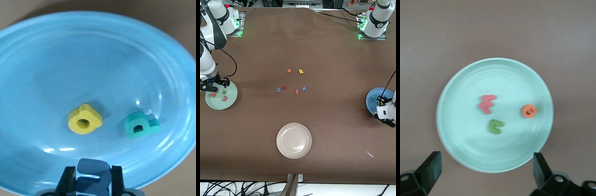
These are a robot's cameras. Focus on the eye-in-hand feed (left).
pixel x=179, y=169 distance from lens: 0.266 meters
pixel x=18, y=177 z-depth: 0.215 meters
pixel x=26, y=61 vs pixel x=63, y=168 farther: pixel x=63, y=168
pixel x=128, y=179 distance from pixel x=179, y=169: 0.072 meters
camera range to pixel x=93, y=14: 0.126 meters
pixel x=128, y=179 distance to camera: 0.238 meters
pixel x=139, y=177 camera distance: 0.234 meters
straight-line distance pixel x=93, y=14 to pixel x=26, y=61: 0.060 meters
